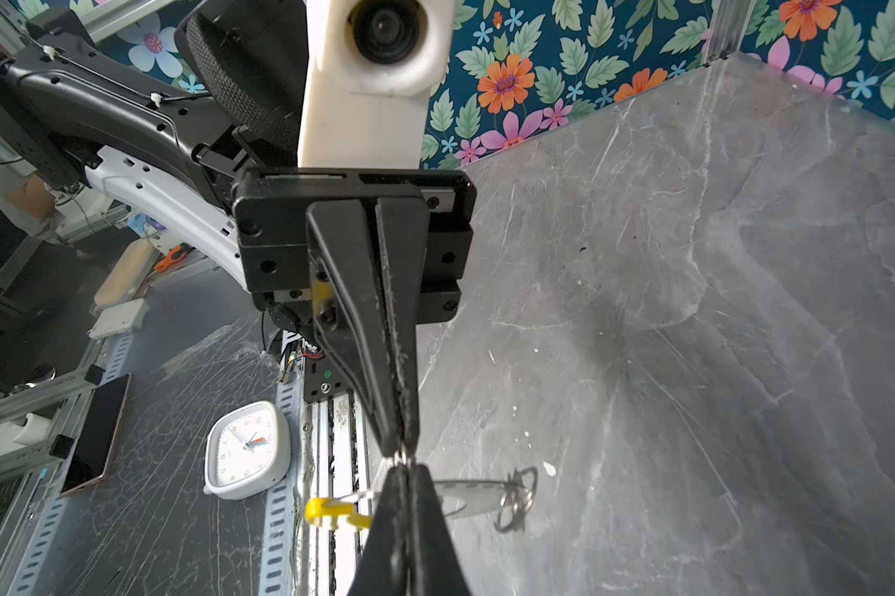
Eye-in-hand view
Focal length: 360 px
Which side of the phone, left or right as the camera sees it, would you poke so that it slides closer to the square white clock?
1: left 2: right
1: left
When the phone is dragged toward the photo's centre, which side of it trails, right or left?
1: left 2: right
1: left
